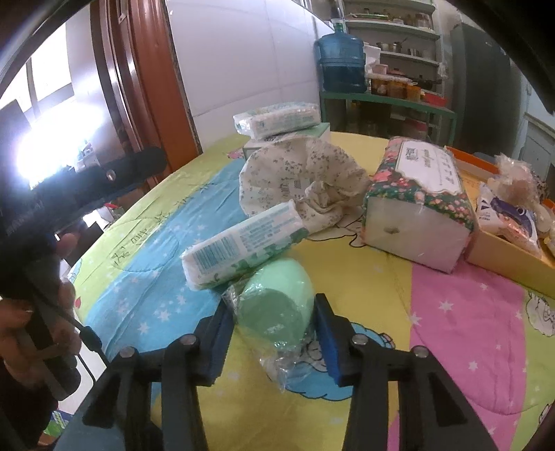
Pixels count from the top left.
Tell me the distance between the camera and point (280, 231). 12.7 centimeters
Please tell me the depth of the white tissue packet @ (243, 243) as seen from the camera. 12.2 centimeters
The green roll @ (278, 305) or point (301, 129): which one is nearer the camera? the green roll @ (278, 305)
The floral tissue pack @ (420, 205) or point (349, 163): which one is nearer the camera? the floral tissue pack @ (420, 205)
Depth order question: does point (167, 80) come after point (269, 232) going away from the camera? Reply YES or NO. YES
What's the camera's distance to point (282, 388)? 10.0 centimeters
